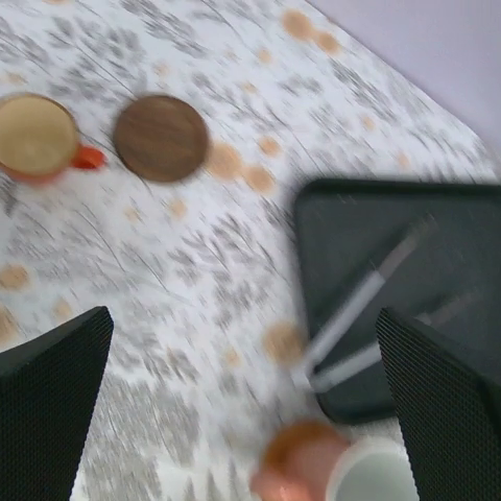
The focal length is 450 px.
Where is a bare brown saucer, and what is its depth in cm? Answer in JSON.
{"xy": [161, 139], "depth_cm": 41.1}
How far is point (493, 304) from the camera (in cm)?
51.5
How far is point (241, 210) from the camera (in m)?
0.430
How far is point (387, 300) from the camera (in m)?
0.464
